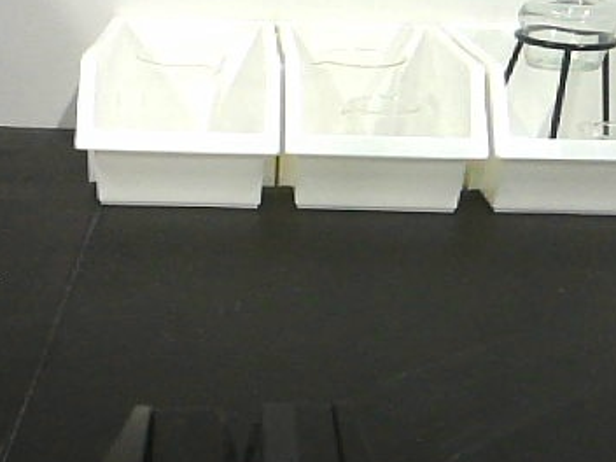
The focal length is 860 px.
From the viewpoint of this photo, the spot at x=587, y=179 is 70 cm away.
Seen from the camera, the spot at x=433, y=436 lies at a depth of 43 cm.
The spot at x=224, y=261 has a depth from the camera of 59 cm.
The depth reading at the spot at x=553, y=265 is 62 cm.
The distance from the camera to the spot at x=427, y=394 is 46 cm.
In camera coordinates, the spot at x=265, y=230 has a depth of 65 cm.
